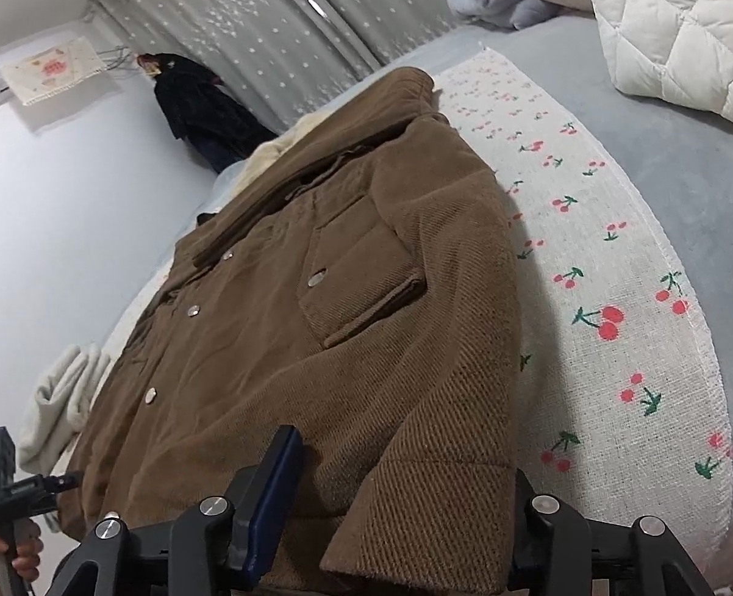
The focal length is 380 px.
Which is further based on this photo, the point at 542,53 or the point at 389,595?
the point at 542,53

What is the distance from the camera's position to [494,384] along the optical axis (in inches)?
3.20

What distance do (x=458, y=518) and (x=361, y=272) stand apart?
0.124 m

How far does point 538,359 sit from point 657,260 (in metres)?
0.057

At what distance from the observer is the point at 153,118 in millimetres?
2170

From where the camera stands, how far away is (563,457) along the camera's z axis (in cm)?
8.8

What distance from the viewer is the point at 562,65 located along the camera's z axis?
0.975 ft

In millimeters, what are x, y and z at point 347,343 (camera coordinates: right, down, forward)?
(-7, 17, 142)

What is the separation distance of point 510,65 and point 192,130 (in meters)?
2.405

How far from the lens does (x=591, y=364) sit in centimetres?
9.8

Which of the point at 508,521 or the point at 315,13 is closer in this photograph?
the point at 508,521

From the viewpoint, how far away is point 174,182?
7.175ft

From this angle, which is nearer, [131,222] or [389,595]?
[389,595]

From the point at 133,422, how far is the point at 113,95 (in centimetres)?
275.8

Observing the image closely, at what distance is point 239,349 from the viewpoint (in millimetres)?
208

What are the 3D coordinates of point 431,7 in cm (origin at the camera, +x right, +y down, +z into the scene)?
(37.4, -181.4, 179.6)

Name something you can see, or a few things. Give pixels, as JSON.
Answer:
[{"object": "white quilted garment", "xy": [731, 13]}]

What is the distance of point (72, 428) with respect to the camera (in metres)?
0.547
